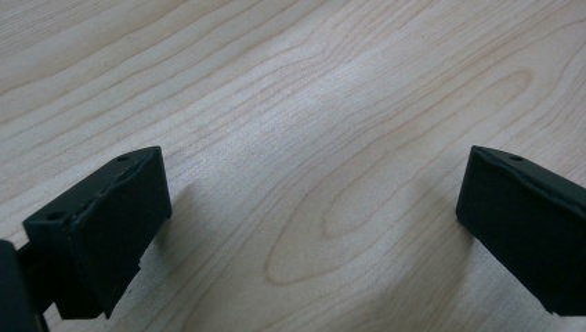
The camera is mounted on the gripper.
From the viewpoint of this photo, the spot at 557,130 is 126 millimetres away.
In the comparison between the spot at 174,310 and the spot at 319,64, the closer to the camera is the spot at 174,310.
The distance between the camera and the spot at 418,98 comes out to 130 millimetres.
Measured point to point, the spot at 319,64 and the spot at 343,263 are 85 millimetres apart.
